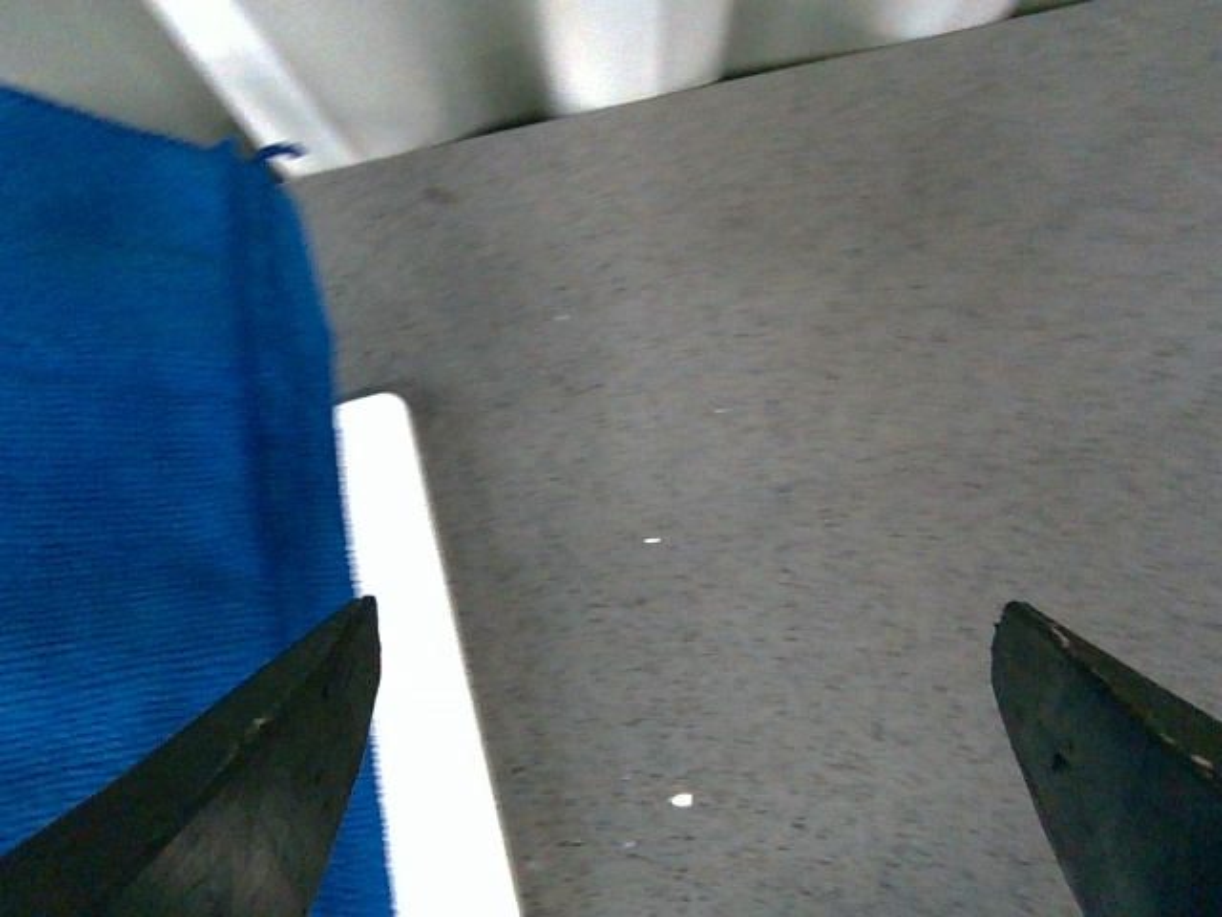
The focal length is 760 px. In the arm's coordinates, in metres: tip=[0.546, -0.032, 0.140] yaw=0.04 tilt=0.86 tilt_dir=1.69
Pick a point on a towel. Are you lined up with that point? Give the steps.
Towel: at (172, 511)
Where the gripper would land if lowered straight down: (673, 697)
Gap right in the image ≈ -0.120 m
Gap up in the image ≈ 0.035 m
Image right, in the arm's axes = (cos(yaw), sin(yaw)) = (cos(0.04), sin(0.04)) = (0.999, 0.040)
Image up, in the arm's axes = (-sin(yaw), cos(yaw)) = (-0.040, 0.999)
Move = gap right · image right + gap up · image up = -0.120 · (0.999, 0.040) + 0.035 · (-0.040, 0.999) = (-0.121, 0.030) m
Goal = tip + move = (0.546, -0.032) + (-0.121, 0.030) = (0.425, -0.002) m
Distance to move = √((-0.121)² + 0.030²) = 0.125 m
Lined up (within 0.02 m)? 0.125 ≥ 0.02, so no
